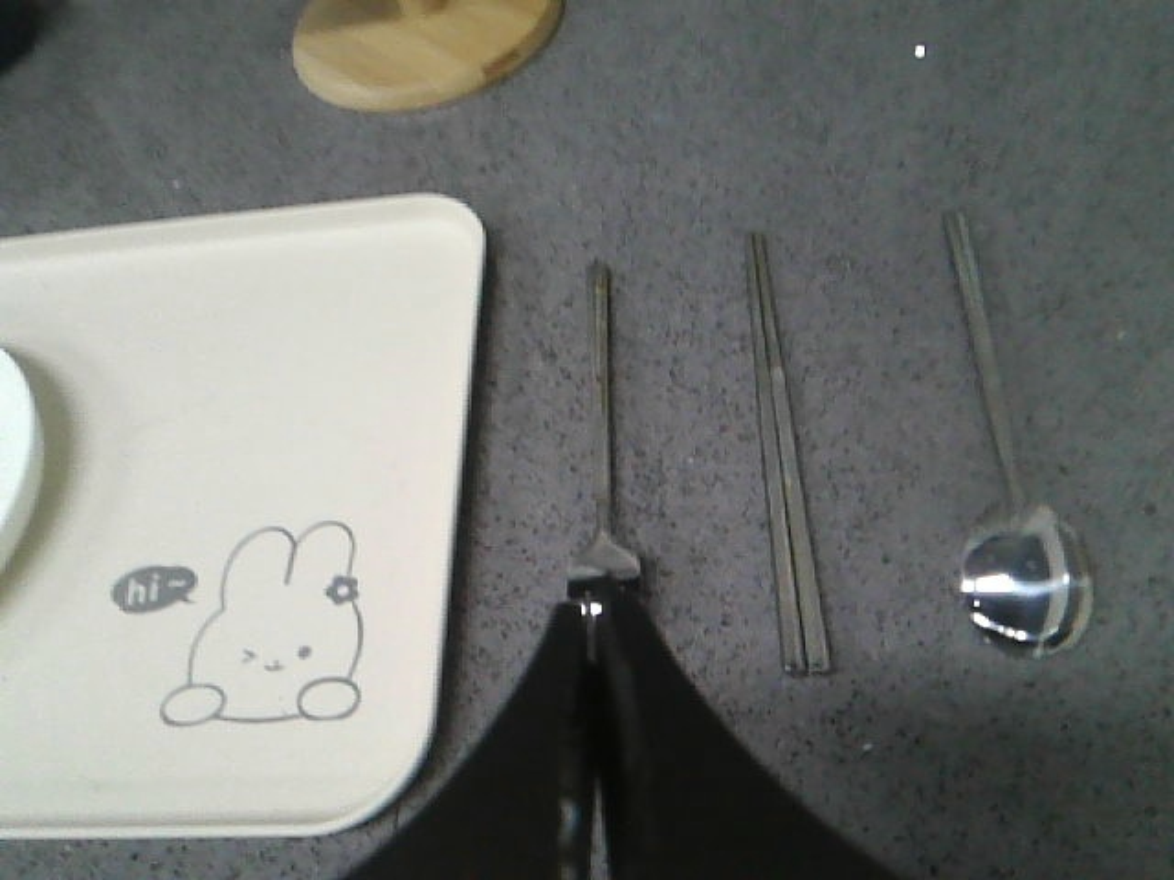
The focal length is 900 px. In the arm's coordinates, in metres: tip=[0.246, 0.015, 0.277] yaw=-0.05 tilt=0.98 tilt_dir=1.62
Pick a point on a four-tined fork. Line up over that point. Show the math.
Four-tined fork: pixel (600, 431)
Spot straight below the gripper: (702, 877)
Error right in the picture ≈ -0.023 m
Error up in the picture ≈ 0.147 m
Picture right, in the arm's axes = (cos(yaw), sin(yaw)) = (cos(-0.05), sin(-0.05)) = (0.999, -0.050)
Picture up, in the arm's axes = (-sin(yaw), cos(yaw)) = (0.050, 0.999)
Move = error right × picture right + error up × picture up = -0.023 × (0.999, -0.050) + 0.147 × (0.050, 0.999) = (-0.016, 0.148) m
Goal = tip + move = (0.246, 0.015) + (-0.016, 0.148) = (0.230, 0.163) m
Distance to move = √((-0.016)² + 0.148²) = 0.149 m
Lined up to begin with (within 0.02 m)? 0.149 ≥ 0.02, so no
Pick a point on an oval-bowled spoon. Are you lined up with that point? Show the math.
Oval-bowled spoon: pixel (1004, 459)
Spot straight below the gripper: (702, 877)
Error right in the picture ≈ 0.112 m
Error up in the picture ≈ 0.121 m
Picture right, in the arm's axes = (cos(yaw), sin(yaw)) = (cos(-0.05), sin(-0.05)) = (0.999, -0.050)
Picture up, in the arm's axes = (-sin(yaw), cos(yaw)) = (0.050, 0.999)
Move = error right × picture right + error up × picture up = 0.112 × (0.999, -0.050) + 0.121 × (0.050, 0.999) = (0.118, 0.115) m
Goal = tip + move = (0.246, 0.015) + (0.118, 0.115) = (0.364, 0.130) m
Distance to move = √(0.118² + 0.115²) = 0.165 m
Lined up (within 0.02 m)? 0.165 ≥ 0.02, so no
